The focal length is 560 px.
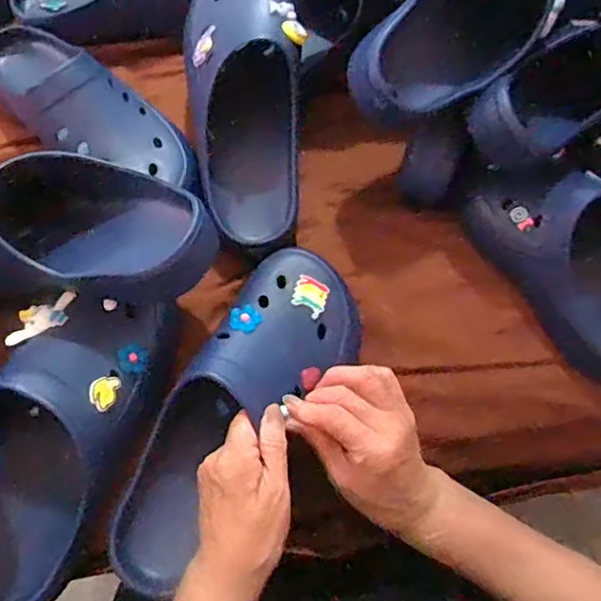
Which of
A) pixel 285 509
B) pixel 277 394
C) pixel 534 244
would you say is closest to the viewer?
pixel 285 509

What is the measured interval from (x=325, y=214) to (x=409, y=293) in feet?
0.360

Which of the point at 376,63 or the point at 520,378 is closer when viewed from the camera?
the point at 376,63

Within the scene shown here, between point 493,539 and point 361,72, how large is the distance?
36.4 cm

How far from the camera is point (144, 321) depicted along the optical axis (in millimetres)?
460

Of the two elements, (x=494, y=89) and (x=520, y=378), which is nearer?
(x=494, y=89)

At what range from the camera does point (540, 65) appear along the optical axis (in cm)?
64.7

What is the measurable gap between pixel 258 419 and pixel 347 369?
0.076m

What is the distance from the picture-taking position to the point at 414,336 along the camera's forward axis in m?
0.526

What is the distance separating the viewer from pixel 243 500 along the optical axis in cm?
36.2

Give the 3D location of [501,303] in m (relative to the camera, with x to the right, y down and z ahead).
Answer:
(0.184, 0.002, 0.541)

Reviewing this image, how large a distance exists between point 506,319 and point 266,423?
0.866 feet

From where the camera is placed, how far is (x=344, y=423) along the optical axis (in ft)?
1.300

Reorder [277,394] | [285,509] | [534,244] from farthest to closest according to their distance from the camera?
1. [534,244]
2. [277,394]
3. [285,509]

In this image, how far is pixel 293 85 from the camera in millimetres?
483

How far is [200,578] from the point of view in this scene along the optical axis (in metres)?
0.369

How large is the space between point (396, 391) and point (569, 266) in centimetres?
19.5

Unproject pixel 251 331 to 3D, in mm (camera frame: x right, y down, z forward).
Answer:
(-39, 24, 432)

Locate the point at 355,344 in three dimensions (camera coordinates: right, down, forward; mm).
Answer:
(45, 37, 487)

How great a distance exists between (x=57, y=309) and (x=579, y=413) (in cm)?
44.8

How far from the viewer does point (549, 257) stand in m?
0.499

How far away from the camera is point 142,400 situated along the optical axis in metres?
0.438

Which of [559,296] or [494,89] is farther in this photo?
[559,296]
